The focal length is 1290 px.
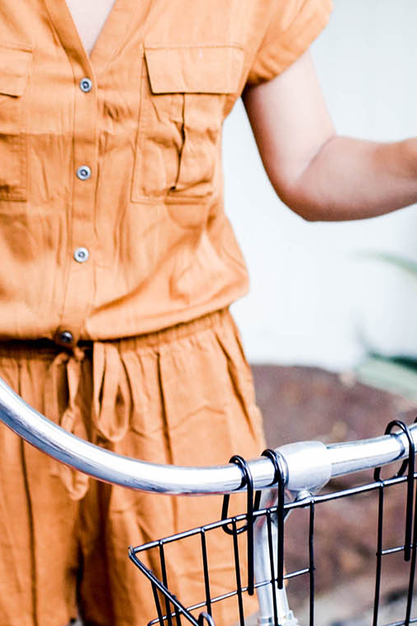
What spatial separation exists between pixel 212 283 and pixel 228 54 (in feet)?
0.89

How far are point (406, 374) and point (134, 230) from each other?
2.17 metres

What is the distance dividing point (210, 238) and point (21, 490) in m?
0.37

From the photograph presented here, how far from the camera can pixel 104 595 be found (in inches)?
60.9

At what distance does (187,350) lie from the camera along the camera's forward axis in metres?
1.51

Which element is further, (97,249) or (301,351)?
(301,351)

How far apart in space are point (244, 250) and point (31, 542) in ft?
6.80

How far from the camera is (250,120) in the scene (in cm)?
167

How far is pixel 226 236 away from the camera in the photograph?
1.62 meters

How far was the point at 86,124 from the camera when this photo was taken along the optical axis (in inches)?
54.7

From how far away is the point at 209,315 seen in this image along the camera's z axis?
1553 mm

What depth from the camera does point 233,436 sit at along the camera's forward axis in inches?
61.9

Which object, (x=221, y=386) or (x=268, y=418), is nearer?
(x=221, y=386)

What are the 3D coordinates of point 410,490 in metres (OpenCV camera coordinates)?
(0.14, 0.12, 0.93)

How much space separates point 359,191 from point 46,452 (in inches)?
27.5

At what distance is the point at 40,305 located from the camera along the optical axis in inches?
55.8

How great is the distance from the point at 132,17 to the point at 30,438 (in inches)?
24.2

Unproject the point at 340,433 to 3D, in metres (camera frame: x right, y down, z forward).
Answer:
(0.34, 0.31, 3.35)

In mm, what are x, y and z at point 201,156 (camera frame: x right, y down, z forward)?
(-9, -178, 1469)

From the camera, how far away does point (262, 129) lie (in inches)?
64.5
